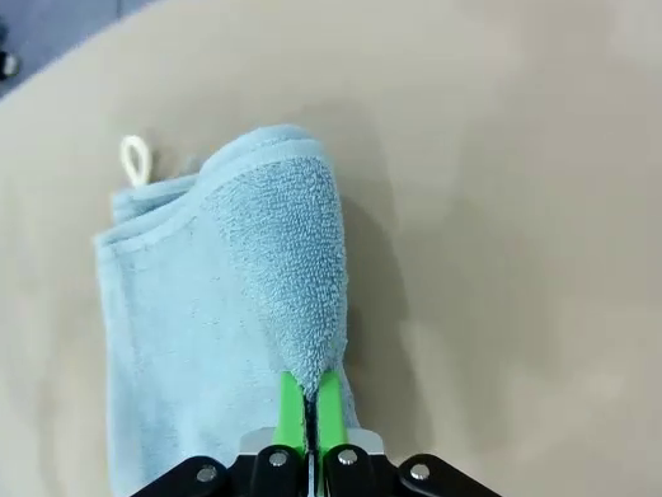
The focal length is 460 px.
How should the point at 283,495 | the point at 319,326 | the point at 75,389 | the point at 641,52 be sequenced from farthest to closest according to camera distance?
the point at 75,389, the point at 641,52, the point at 319,326, the point at 283,495

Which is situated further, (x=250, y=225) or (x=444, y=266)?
(x=444, y=266)

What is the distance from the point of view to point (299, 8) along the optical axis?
0.714 ft

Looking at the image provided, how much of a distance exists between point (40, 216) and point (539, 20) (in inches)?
13.57

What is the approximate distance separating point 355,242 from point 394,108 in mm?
64

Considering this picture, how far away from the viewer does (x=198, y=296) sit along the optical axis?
8.62 inches

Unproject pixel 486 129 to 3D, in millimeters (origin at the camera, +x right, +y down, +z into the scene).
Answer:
(68, -52, 188)

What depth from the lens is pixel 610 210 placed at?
0.17m

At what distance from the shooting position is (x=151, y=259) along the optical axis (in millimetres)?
234

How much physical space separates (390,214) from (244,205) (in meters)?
0.08

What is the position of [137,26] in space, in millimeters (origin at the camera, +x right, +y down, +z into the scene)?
(-124, -148, 258)

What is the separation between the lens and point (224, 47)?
23.4 centimetres

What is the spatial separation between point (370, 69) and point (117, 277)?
17.9 centimetres

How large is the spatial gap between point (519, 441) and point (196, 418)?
0.16 meters

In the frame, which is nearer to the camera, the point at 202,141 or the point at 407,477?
the point at 407,477

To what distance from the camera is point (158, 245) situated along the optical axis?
0.23 metres

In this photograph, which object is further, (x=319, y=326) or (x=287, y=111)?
(x=287, y=111)

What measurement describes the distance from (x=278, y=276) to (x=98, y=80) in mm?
233

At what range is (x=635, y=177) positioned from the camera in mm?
165

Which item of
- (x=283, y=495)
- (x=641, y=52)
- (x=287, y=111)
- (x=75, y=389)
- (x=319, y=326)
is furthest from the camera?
(x=75, y=389)

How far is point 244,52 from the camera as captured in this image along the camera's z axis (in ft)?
0.75

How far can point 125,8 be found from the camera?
1429 millimetres

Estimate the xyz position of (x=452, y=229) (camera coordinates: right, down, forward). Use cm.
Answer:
(5.3, -0.8, 19.5)
